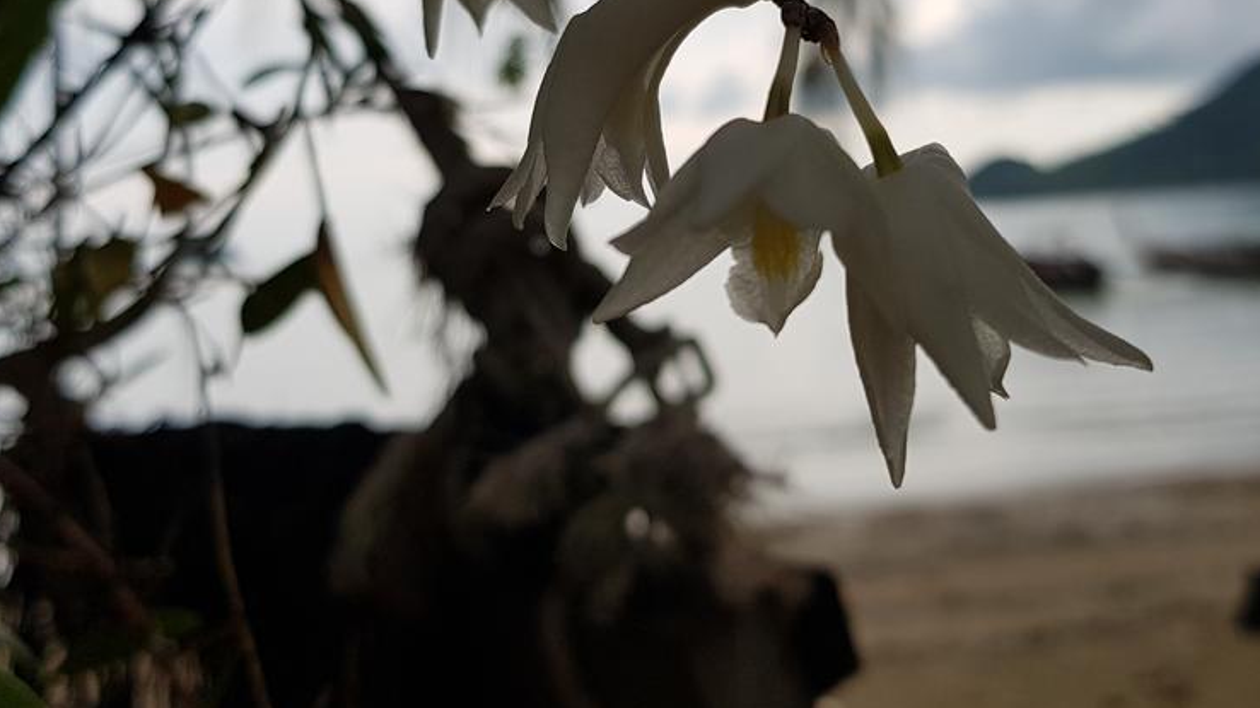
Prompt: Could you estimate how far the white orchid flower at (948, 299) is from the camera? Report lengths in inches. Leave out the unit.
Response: 11.4

